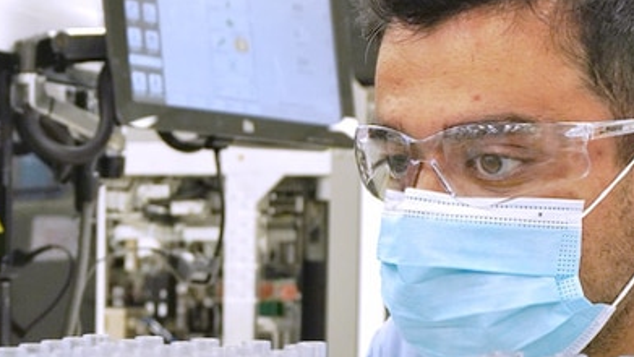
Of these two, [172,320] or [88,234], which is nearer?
[88,234]

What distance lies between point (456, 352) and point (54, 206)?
140cm

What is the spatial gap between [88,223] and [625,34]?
1.61m

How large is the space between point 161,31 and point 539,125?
1162 mm

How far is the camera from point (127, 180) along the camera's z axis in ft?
14.7

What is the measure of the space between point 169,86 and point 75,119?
29 cm

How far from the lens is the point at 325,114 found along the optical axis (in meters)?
3.00

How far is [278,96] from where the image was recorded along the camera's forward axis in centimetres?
287

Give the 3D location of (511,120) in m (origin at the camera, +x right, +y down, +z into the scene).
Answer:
(0.25, -0.07, 1.61)

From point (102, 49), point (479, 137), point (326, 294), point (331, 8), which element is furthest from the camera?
point (326, 294)

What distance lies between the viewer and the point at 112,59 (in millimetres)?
2451

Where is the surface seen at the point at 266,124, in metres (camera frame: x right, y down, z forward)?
(-0.12, -0.12, 2.82)

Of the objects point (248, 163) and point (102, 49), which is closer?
point (102, 49)

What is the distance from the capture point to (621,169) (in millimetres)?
1689

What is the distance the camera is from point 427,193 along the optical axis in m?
1.66

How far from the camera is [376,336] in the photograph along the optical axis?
2.11 metres

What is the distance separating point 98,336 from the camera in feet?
4.53

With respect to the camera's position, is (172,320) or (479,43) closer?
(479,43)

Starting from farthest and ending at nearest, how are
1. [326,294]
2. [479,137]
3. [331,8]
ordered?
1. [326,294]
2. [331,8]
3. [479,137]

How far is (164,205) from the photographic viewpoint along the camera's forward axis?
4.39 metres

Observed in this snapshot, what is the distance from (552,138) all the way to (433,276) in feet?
0.79

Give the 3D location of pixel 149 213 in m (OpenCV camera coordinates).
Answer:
(-0.60, 0.12, 4.37)

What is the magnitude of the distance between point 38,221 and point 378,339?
41.1 inches
